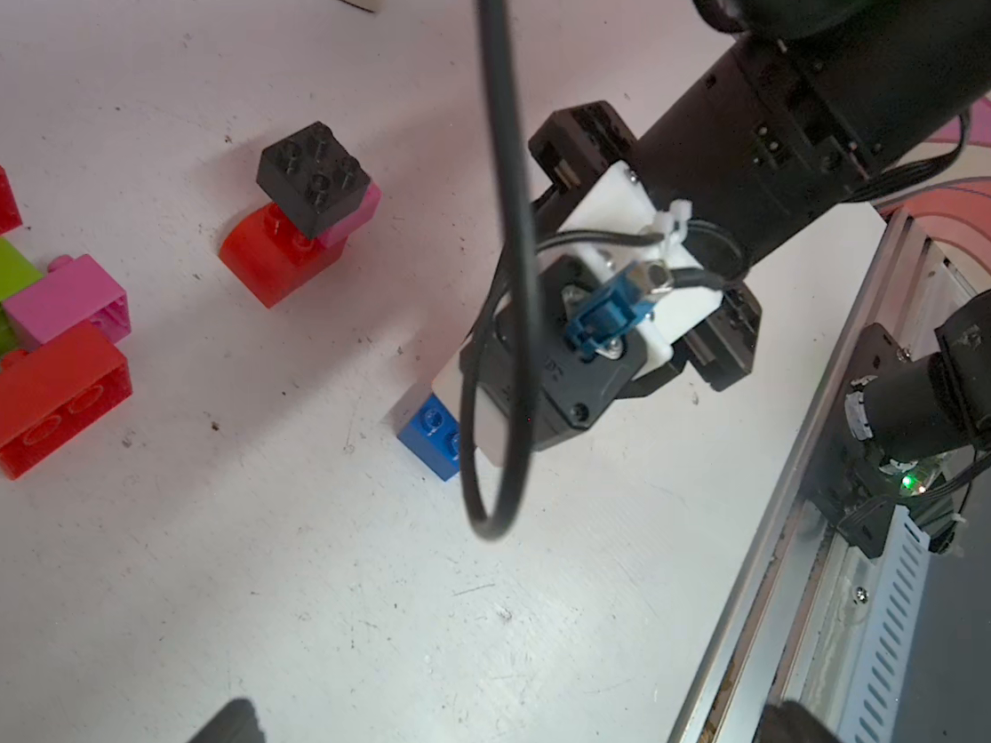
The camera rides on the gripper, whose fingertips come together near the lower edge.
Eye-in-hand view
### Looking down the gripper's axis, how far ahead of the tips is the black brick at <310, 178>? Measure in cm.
18.8 cm ahead.

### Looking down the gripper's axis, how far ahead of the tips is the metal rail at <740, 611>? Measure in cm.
19.0 cm ahead.

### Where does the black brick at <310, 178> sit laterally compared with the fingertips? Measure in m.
0.077 m left, approximately.

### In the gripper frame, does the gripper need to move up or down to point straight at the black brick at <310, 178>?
Go up.

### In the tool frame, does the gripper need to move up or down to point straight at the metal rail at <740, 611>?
It's down.

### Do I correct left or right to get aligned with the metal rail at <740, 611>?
Right, I think.

